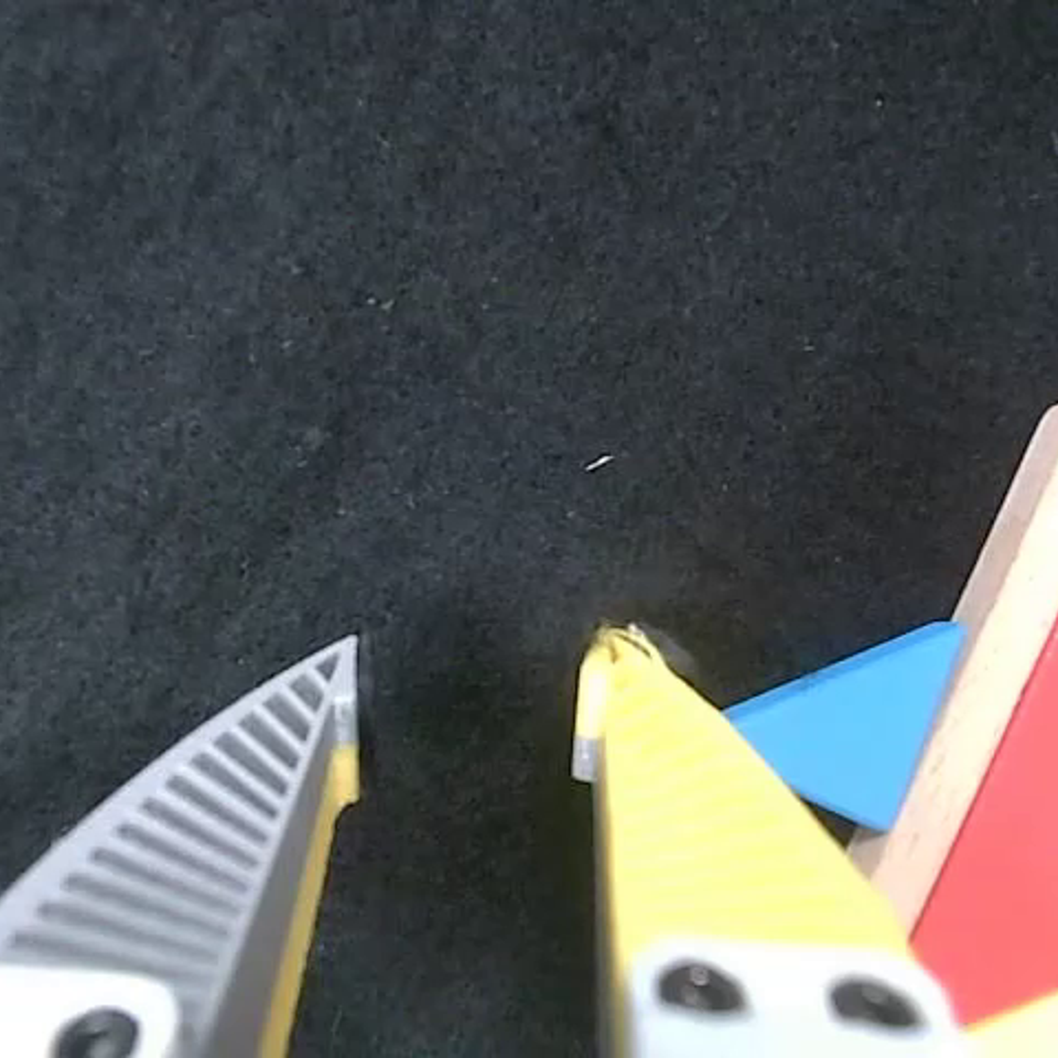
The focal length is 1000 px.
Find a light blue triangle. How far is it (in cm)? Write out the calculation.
Location: (847, 719)
Edge pixels: (840, 662), (899, 805)
Apparent size = sqrt((899 - 840)^2 + (805 - 662)^2) = 155 px
Real size ≈ 2.3 cm
Distance = focal length * real size / apparent size = 1000 * 2.3 / 155 = 14.8 cm
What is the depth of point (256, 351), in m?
0.148
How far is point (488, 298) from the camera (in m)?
0.152
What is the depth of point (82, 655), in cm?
14.3
